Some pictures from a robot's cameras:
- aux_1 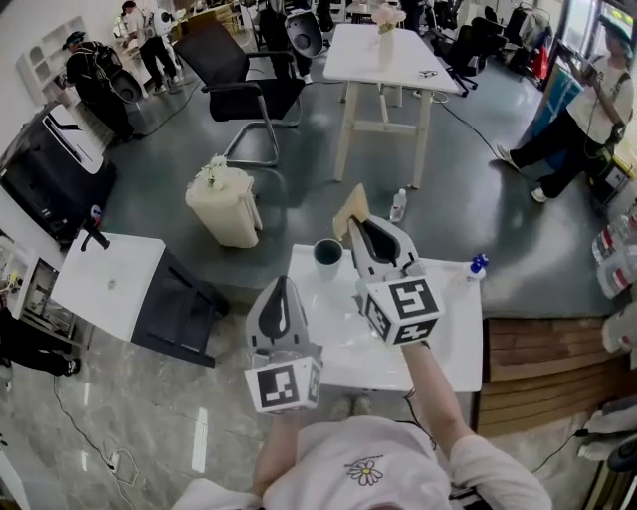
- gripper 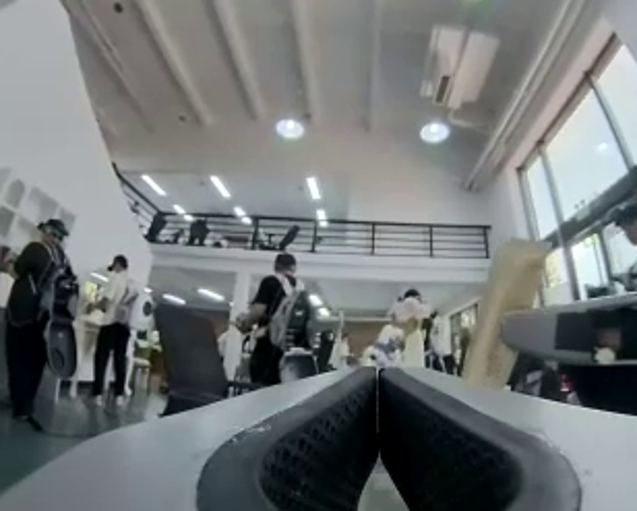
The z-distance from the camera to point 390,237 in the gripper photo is 20 feet.
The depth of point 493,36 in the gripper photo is 11 feet.
